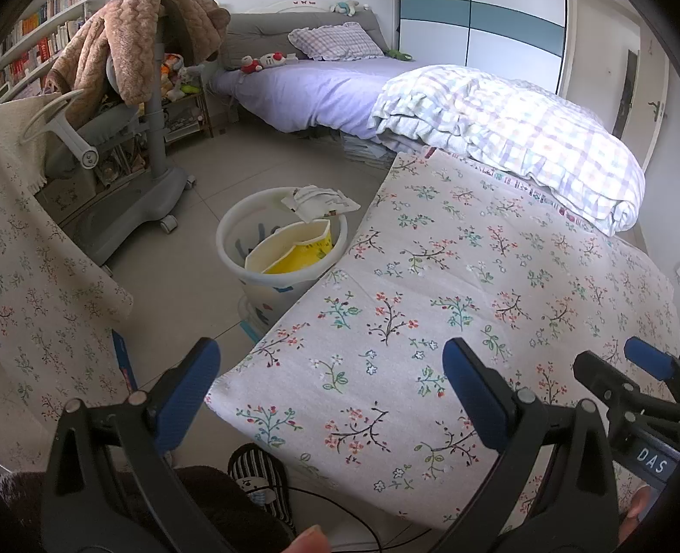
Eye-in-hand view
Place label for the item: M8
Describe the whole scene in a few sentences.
The view is of a bedroom with a tiled floor, seen past the dark jaws of a gripper. A pale cloth with a floral print covers a surface in front, and a light-coloured bin stands on the floor beside it. Further back are a bed with lilac bedding, a checked quilt, shelves of books and a wheeled stand with a brown fuzzy cloth over it.
Order the crumpled white printed paper wrapper at (320, 202) and the grey wheeled stand at (156, 124) by distance to the camera: which is closest?
crumpled white printed paper wrapper
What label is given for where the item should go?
The item should go to M8.
What's the depth of the spot at pixel (279, 177) in this frame? [inches]
39.7
Camera distance of the spot at pixel (250, 99)? [inches]
41.8
what is distance of the spot at pixel (320, 402) to the camera
[inches]
8.1
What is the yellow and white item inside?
The round bin
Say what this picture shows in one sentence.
A gripper's dark jaws are held over a flowered cloth in a bedroom, with a bin and a bed beyond.
